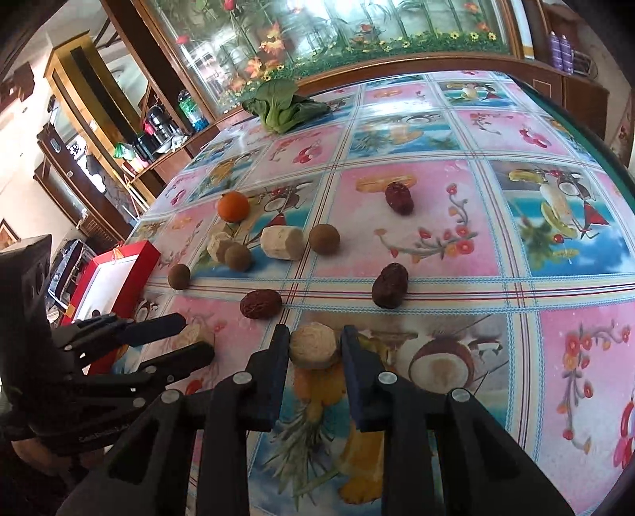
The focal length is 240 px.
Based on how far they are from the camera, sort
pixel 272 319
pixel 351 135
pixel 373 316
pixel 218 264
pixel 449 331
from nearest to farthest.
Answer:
pixel 449 331
pixel 373 316
pixel 272 319
pixel 218 264
pixel 351 135

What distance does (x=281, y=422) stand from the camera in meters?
0.111

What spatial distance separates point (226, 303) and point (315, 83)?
120.8 cm

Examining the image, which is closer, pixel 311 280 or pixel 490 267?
pixel 490 267

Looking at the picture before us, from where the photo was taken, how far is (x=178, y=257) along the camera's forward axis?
0.861 feet

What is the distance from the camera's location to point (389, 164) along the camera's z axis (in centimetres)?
21.0

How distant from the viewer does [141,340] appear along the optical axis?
0.495 ft

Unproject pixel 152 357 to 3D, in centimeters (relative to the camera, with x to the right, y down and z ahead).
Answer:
(-15.0, 8.2, 17.9)

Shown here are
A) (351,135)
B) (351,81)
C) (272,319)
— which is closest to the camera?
(272,319)

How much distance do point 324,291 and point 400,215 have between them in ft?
0.258

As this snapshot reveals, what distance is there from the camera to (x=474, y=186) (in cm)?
15.7

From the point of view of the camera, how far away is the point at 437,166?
0.186 m

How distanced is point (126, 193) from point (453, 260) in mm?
2512

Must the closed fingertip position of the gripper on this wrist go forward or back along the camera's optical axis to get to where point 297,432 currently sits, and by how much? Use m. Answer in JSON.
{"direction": "back", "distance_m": 0.024}

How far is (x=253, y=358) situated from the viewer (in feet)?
0.299

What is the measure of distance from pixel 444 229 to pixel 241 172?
1.006ft

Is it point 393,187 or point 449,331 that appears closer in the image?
point 449,331

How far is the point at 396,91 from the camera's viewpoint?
1.115ft

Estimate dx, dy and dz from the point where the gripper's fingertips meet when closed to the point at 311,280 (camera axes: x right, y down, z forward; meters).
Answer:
(-0.003, -0.029, 0.035)

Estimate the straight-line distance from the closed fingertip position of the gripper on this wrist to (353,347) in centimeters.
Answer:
3.3

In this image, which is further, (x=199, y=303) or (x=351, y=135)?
(x=351, y=135)

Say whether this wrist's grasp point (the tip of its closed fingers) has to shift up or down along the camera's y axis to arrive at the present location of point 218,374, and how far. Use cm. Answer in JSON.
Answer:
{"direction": "down", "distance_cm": 3.5}

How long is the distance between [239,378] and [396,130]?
0.299 metres

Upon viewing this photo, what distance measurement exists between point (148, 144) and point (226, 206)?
1733mm

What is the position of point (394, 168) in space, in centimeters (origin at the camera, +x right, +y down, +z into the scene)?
(7.4, -9.3, 20.5)

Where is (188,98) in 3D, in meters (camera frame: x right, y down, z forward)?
(-0.768, -1.036, 1.073)

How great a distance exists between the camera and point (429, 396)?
0.067m
